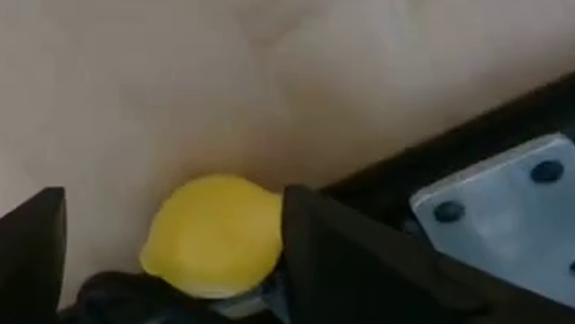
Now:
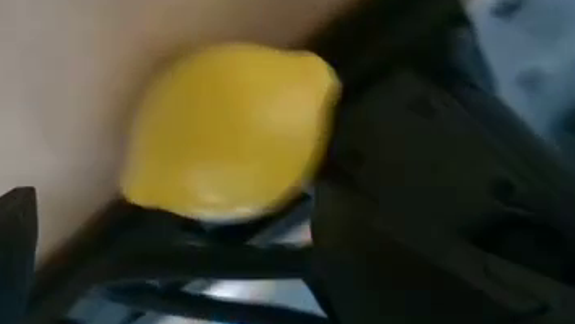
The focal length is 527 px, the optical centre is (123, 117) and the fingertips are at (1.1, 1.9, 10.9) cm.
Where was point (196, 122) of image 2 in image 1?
[199, 220]
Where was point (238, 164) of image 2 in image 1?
[219, 255]
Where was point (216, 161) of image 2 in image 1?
[204, 250]
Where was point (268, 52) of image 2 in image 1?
[250, 185]
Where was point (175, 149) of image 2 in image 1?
[180, 235]
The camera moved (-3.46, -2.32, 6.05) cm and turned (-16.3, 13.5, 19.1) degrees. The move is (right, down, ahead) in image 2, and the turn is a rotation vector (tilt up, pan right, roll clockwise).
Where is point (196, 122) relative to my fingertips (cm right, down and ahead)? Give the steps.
In image 1: (199, 220)
Lens distortion: small
With the camera's turn undone = (199, 220) rotated by (16.3, -13.5, -19.1) degrees = (80, 61)
Shift in x = 80 - 196 = -116 px
Pixels from centre = 80 - 123 = -43 px
Depth = (focal length * move right - pixels from centre * move ahead) / shift = (527 * (-3.46) - (-43) * 6.05) / (-116) = (-1823.42 - (-260.15)) / (-116) = -1563.27 / (-116) = 13.5 cm
Right of the camera = (x - centre x) * depth / focal length = (196 - 123) * 13.5 / 527 = 1.9 cm
Down from the camera = (y - centre y) * depth / focal length = (122 - 117) * 13.5 / 527 = 0.1 cm
From the fingertips = (right, down, depth) - fingertips = (1.9, 0.1, 13.5) - (1.1, 1.9, 10.9) = (0.8, -1.8, 2.6) cm
Between the fingers? no
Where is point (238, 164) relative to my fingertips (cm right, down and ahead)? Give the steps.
In image 1: (219, 255)
Lens distortion: small
With the camera's turn undone = (219, 255) rotated by (16.3, -13.5, -19.1) degrees = (108, 86)
Shift in x = 108 - 238 = -130 px
Pixels from centre = 108 - 123 = -15 px
Depth = (focal length * move right - pixels from centre * move ahead) / shift = (527 * (-3.46) - (-15) * 6.05) / (-130) = (-1823.42 - (-90.75)) / (-130) = -1732.67 / (-130) = 13.3 cm
Right of the camera = (x - centre x) * depth / focal length = (238 - 123) * 13.3 / 527 = 2.9 cm
Down from the camera = (y - centre y) * depth / focal length = (164 - 117) * 13.3 / 527 = 1.2 cm
From the fingertips = (right, down, depth) - fingertips = (2.9, 1.2, 13.3) - (1.1, 1.9, 10.9) = (1.8, -0.7, 2.4) cm
Between the fingers? no
